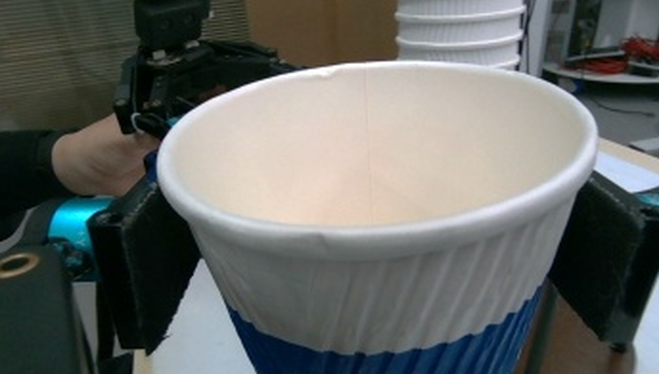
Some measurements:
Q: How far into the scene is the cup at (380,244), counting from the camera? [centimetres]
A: around 5.0 centimeters
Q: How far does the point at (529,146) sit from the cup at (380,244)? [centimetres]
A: around 5.3 centimeters
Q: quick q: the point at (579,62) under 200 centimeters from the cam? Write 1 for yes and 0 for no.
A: 0
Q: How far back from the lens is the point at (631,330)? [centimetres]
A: around 7.6 centimeters
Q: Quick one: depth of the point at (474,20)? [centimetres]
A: around 23.3 centimeters
